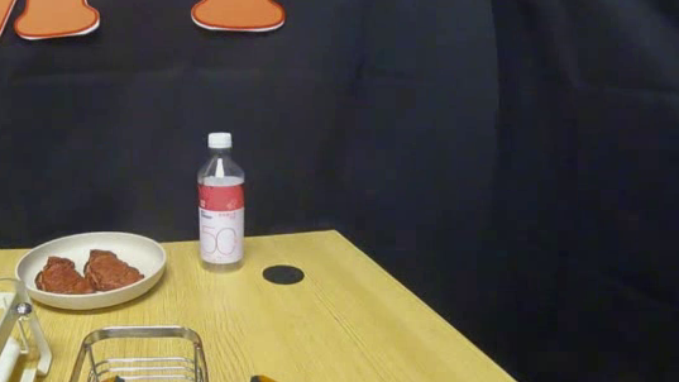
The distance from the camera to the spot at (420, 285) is 83.9 cm.
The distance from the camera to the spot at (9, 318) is 21.0 cm.
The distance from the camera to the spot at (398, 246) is 80.9 cm.
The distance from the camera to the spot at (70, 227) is 56.5 cm.
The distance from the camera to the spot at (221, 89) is 61.2 cm.
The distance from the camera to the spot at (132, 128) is 57.1 cm.
